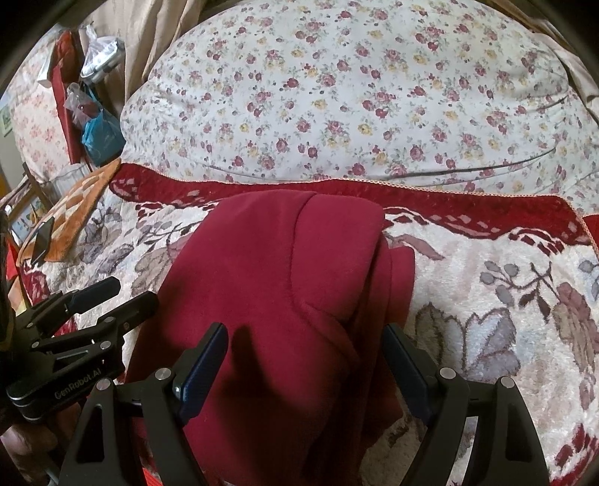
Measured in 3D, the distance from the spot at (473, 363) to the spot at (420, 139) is 14.4 in.
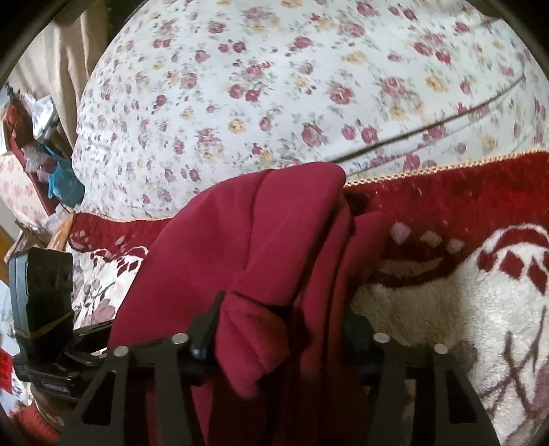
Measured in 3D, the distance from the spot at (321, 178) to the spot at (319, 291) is 3.3 in.
